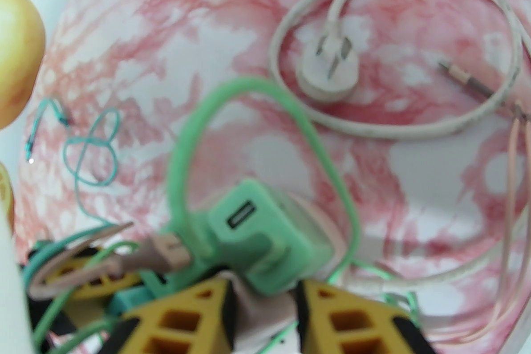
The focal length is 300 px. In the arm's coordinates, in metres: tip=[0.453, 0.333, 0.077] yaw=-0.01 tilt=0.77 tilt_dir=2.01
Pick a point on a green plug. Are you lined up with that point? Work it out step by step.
Green plug: pixel (262, 235)
Going straight down, the gripper lands at: (279, 293)
Offset right in the image ≈ -0.004 m
Offset up in the image ≈ 0.021 m
Image right, in the arm's axes = (cos(yaw), sin(yaw)) = (cos(-0.01), sin(-0.01)) = (1.000, -0.010)
Image up, in the arm's axes = (-sin(yaw), cos(yaw)) = (0.010, 1.000)
Move = offset right × image right + offset up × image up = -0.004 × (1.000, -0.010) + 0.021 × (0.010, 1.000) = (-0.004, 0.021) m
Target = tip + move = (0.453, 0.333) + (-0.004, 0.021) = (0.449, 0.354) m
Distance to move = √((-0.004)² + 0.021²) = 0.021 m
Lined up (within 0.02 m)? 0.021 ≥ 0.02, so no
